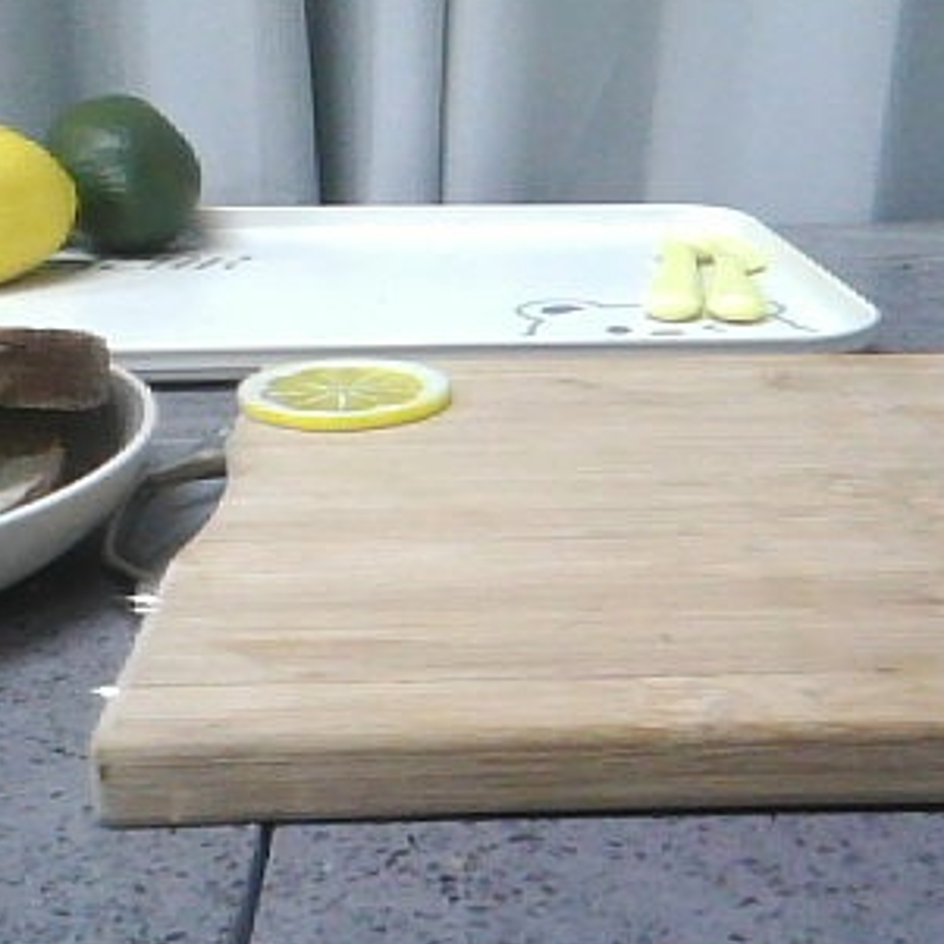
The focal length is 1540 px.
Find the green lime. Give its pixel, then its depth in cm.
(139, 177), 65.2 cm
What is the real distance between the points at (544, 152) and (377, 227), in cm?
12.2
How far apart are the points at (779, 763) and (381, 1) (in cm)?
60.3
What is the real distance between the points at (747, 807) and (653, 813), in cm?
1.6
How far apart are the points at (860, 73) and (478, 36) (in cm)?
19.4
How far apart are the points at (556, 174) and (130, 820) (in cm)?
62.8
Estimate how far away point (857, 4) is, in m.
0.772
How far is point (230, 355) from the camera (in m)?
0.492
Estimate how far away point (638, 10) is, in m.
0.817
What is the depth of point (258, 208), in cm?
77.3
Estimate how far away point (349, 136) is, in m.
0.801
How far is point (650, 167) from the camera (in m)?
0.849
